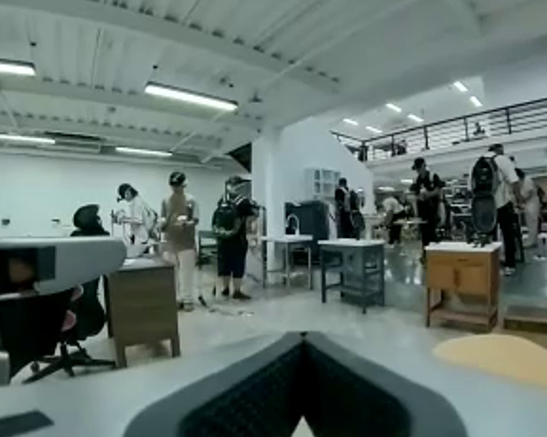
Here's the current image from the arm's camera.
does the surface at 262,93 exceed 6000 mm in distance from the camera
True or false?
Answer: false
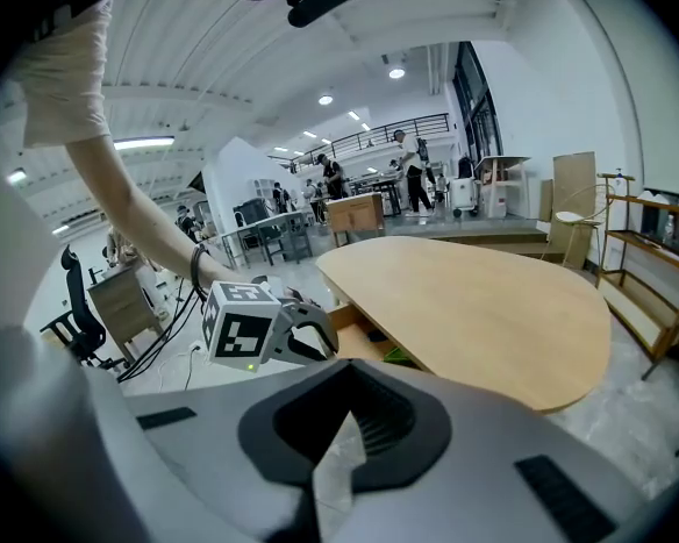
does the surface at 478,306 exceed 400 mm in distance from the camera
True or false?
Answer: false
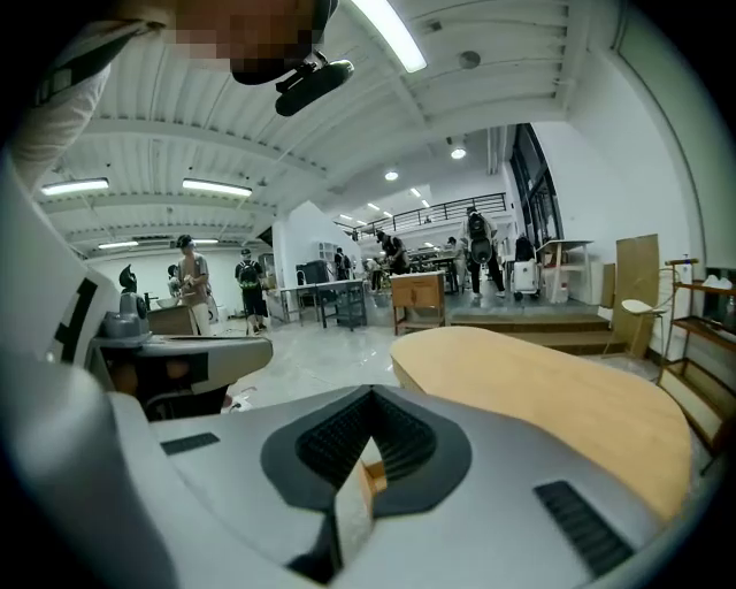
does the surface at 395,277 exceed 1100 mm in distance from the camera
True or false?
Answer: true
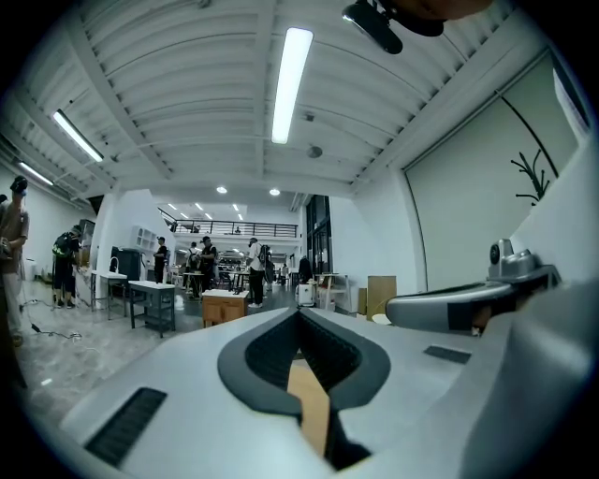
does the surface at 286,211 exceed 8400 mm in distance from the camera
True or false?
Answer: false
